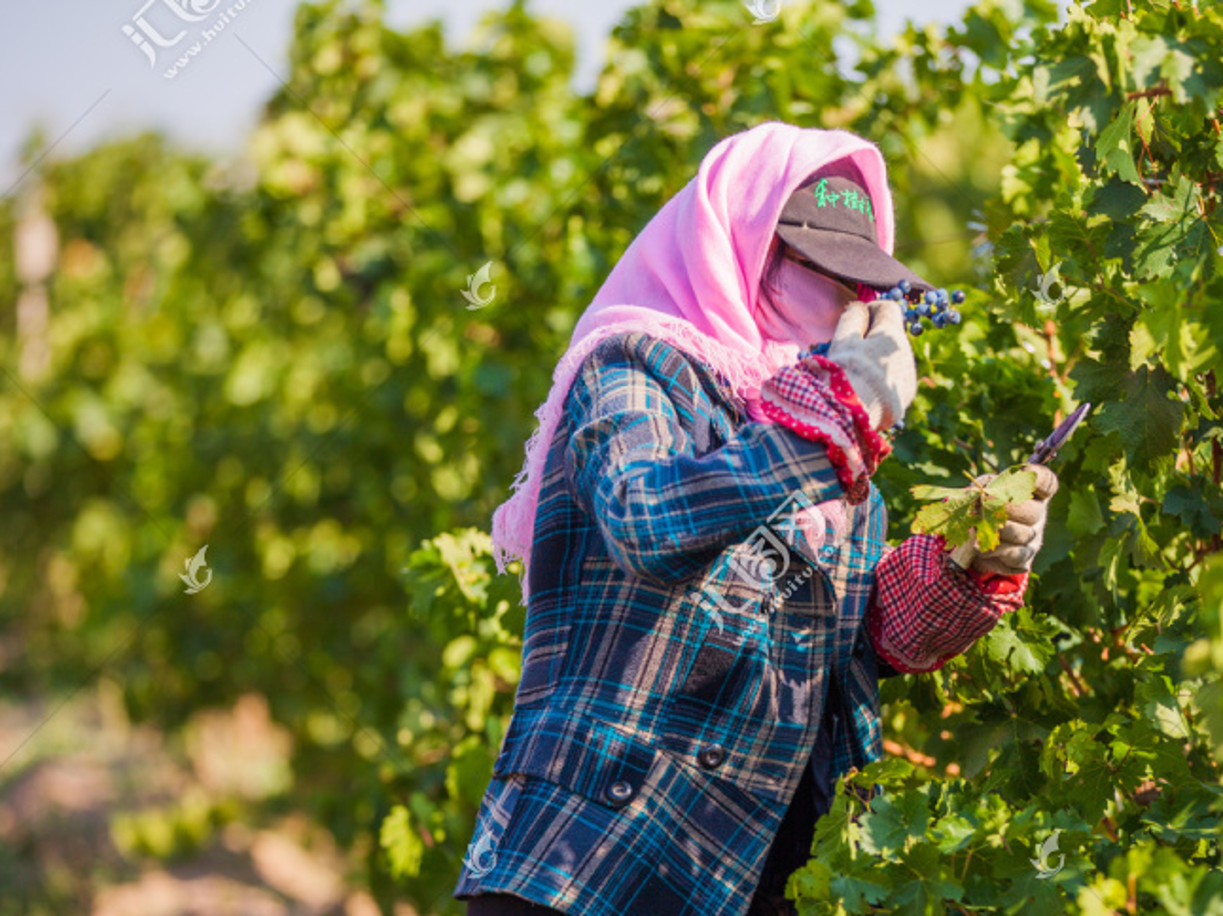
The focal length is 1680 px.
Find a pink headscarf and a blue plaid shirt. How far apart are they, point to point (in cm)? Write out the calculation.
Pink headscarf: pixel (703, 290), depth ~ 164.3 cm
Blue plaid shirt: pixel (682, 670), depth ~ 156.2 cm
Gap across the image ~ 36.7 cm
Depth gap = 164.3 - 156.2 = 8.1 cm
Straight-line distance = sqrt(gap across the image**2 + depth gap**2) = sqrt(36.7**2 + 8.1**2) = 37.6 cm
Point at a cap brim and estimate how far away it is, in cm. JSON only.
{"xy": [850, 258], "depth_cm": 164.5}
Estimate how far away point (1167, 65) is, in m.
1.469
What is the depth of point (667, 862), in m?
1.551
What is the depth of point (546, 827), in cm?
152.9
